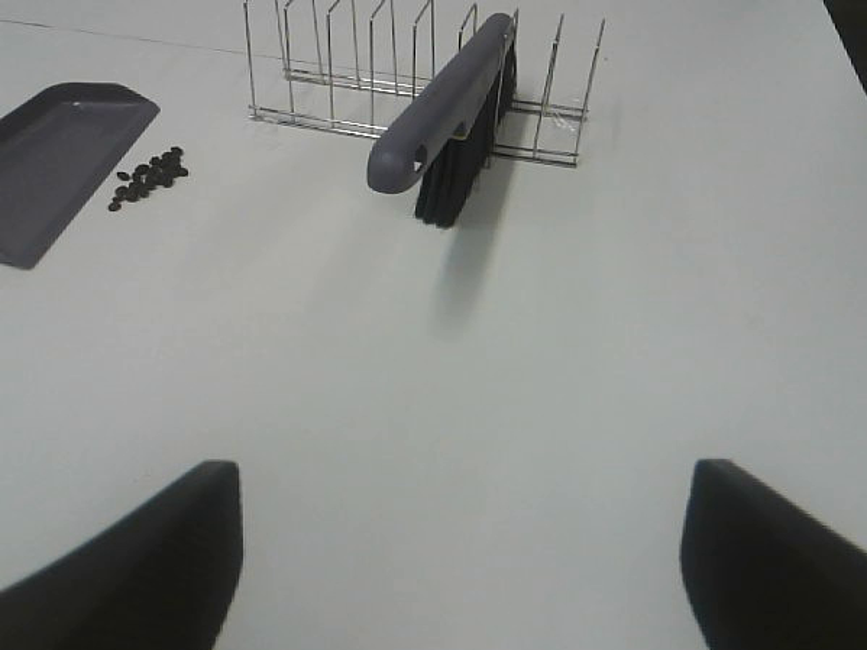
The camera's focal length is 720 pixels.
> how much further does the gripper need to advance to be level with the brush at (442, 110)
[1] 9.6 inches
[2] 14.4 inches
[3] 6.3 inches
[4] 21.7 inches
[2]
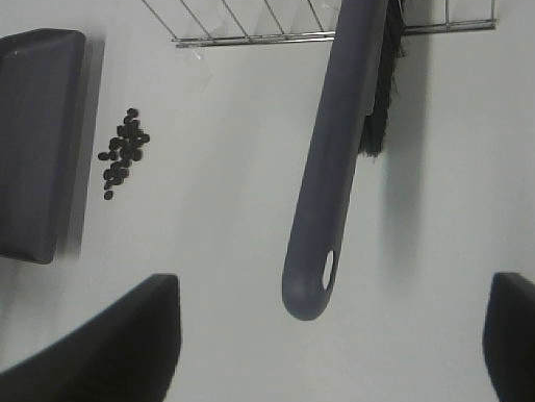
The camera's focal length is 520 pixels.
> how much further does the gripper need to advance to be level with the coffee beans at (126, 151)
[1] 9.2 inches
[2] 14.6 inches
[2]
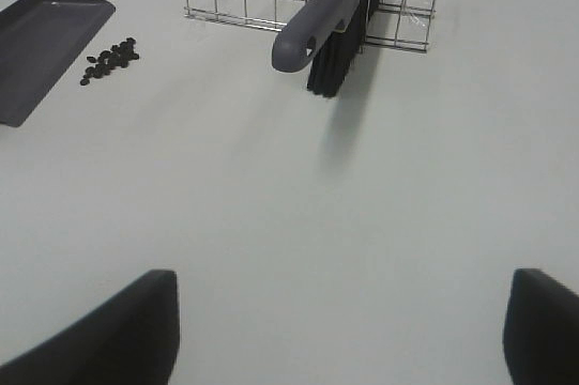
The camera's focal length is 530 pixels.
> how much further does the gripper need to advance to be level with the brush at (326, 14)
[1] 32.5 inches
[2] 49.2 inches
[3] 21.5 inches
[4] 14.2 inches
[4]
